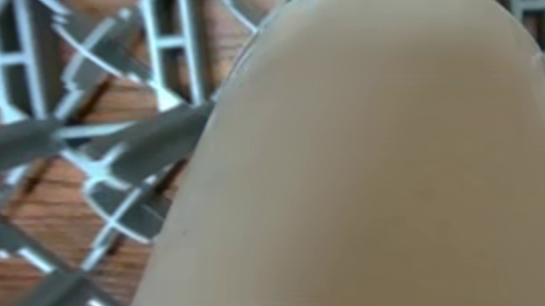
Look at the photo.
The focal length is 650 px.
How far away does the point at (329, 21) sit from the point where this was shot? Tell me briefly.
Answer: Looks like 10.7 cm.
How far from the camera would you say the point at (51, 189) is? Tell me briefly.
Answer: 24.3 cm from the camera.
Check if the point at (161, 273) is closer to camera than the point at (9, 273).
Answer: yes
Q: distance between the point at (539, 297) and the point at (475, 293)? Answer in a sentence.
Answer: The distance is about 0.8 cm.
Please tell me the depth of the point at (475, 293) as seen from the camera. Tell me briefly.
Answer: Close to 6.6 cm.
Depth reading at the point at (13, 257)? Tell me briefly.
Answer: Close to 25.0 cm.
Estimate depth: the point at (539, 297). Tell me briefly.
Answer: Looks like 6.7 cm.
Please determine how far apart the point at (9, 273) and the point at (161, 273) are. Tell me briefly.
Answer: Around 19.1 cm, point to point.
